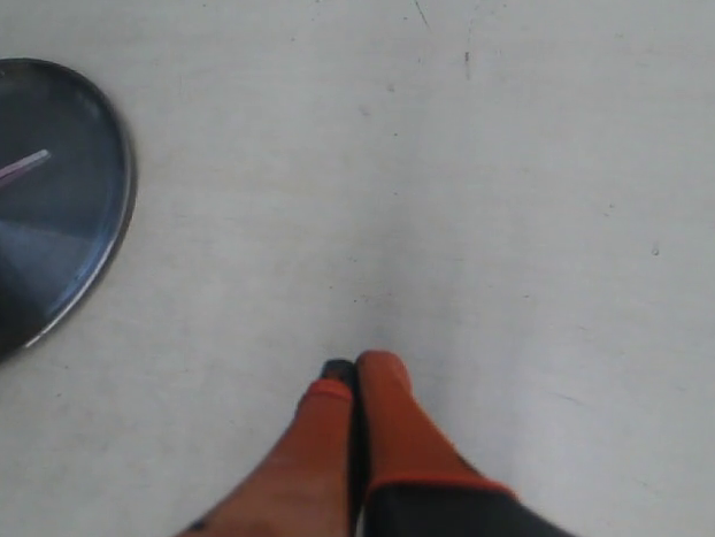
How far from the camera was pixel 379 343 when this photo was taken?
0.357 metres

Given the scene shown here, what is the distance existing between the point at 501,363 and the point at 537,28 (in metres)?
0.243

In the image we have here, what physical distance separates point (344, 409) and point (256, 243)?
308 mm

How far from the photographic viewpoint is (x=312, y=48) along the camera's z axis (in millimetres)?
435

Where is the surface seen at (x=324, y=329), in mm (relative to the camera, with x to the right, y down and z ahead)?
(-21, 39, 366)

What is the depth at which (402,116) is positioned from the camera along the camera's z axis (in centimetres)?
40.4

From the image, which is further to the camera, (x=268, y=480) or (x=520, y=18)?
(x=520, y=18)

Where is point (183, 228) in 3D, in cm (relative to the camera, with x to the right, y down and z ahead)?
(-12.5, -2.9, 40.5)

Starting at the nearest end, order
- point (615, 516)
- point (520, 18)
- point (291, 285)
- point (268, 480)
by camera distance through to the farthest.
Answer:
point (268, 480) → point (615, 516) → point (291, 285) → point (520, 18)

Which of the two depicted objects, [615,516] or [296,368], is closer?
[615,516]

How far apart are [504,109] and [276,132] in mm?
164

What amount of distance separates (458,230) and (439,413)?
116 mm

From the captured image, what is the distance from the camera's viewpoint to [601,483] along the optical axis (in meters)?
0.316

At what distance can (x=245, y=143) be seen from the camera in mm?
418

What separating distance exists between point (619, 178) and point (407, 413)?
0.325 metres

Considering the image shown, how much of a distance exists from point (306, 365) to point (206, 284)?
0.092m

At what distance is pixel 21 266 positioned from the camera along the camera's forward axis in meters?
0.414

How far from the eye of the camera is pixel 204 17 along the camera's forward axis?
0.462m

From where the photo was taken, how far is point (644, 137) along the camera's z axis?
370 millimetres

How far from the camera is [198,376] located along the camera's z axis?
0.370 meters

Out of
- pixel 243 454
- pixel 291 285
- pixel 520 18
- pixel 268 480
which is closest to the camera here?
pixel 268 480

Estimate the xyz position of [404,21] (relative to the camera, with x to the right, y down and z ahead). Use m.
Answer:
(0.035, -0.189, 0.428)

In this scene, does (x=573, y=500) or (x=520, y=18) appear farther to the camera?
(x=520, y=18)
